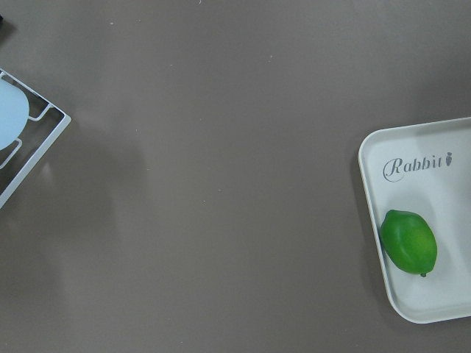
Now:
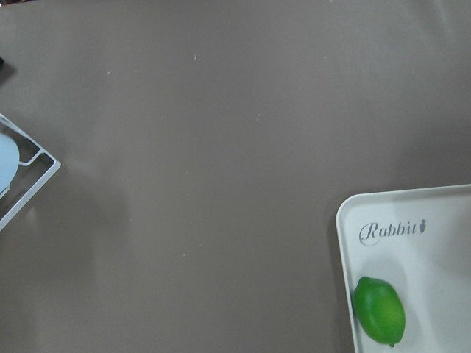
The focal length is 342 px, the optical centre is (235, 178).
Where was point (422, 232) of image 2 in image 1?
[448, 165]
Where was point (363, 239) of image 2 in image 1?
[388, 175]
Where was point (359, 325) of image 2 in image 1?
[388, 258]
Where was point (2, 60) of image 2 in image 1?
[1, 17]
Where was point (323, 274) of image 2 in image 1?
[348, 212]
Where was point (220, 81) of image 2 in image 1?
[228, 23]
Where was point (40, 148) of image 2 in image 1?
[48, 103]
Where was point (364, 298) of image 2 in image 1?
[393, 230]
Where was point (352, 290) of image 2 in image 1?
[379, 225]
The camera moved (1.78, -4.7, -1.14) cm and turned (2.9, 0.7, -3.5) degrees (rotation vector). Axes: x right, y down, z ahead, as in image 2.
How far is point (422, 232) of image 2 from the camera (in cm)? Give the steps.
Match in image 1: (448, 165)
Lens distortion: small
Corrected for the turn = (448, 165) rotated by (-2.9, -0.7, 3.5) degrees = (442, 195)
Shift in y = 195 − 232 = -37 px
Pixels from centre = 195 − 178 = 17 px
Depth = (focal length × move down − pixels from centre × move ahead) ÷ shift = (342 × (-4.7) − 17 × (-1.14)) ÷ (-37) = (-1607.4 − (-19.38)) ÷ (-37) = -1588.02 ÷ (-37) = 42.9 cm
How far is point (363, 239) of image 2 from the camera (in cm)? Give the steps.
Match in image 1: (388, 175)
Lens distortion: small
Corrected for the turn = (388, 175) rotated by (-2.9, -0.7, 3.5) degrees = (383, 201)
Shift in y = 201 − 239 = -38 px
Pixels from centre = 201 − 178 = 23 px
Depth = (focal length × move down − pixels from centre × move ahead) ÷ shift = (342 × (-4.7) − 23 × (-1.14)) ÷ (-38) = (-1607.4 − (-26.22)) ÷ (-38) = -1581.18 ÷ (-38) = 41.6 cm
